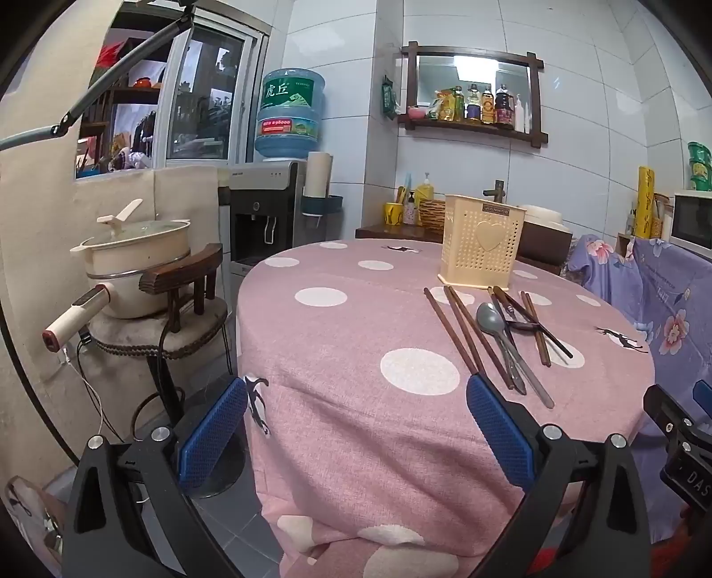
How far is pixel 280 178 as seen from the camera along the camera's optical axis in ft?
2.800

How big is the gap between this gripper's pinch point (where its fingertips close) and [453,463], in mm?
98

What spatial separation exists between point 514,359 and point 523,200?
48.73 inches

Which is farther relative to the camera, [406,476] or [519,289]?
[519,289]

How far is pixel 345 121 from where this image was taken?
970mm

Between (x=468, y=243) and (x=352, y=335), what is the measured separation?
27.3 centimetres

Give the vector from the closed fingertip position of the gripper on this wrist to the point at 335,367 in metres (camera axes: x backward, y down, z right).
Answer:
(-0.093, 0.023, -0.017)

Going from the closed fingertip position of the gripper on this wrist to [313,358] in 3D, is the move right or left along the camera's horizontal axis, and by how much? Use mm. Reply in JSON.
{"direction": "left", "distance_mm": 37}

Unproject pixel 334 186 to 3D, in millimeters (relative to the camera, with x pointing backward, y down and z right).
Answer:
(-1092, -475, -94)

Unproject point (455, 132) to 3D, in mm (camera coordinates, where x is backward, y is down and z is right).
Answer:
(-1144, -846, 502)

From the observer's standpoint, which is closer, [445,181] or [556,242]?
[556,242]

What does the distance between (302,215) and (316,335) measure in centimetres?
79.4

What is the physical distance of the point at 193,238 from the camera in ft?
2.935

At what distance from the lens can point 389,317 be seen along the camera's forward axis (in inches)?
12.72

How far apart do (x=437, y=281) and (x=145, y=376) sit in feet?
3.373

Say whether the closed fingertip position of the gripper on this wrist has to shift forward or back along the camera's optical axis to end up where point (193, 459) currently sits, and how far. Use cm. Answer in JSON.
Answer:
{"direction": "back", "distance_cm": 7.2}

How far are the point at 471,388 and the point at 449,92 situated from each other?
1449 mm

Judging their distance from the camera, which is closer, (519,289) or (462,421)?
(462,421)

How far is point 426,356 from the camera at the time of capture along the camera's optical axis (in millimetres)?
247

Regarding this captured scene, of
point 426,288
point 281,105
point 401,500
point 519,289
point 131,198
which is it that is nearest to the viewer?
point 401,500

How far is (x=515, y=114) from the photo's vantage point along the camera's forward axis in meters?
0.908

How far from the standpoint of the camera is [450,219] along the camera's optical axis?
0.430 metres

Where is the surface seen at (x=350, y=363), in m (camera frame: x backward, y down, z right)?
(-0.231, 0.057, -0.005)

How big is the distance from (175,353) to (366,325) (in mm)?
386

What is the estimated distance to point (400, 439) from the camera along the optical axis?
0.529ft

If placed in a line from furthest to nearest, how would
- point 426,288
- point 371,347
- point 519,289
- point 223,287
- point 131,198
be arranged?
1. point 223,287
2. point 131,198
3. point 519,289
4. point 426,288
5. point 371,347

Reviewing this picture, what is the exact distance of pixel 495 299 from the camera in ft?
1.287
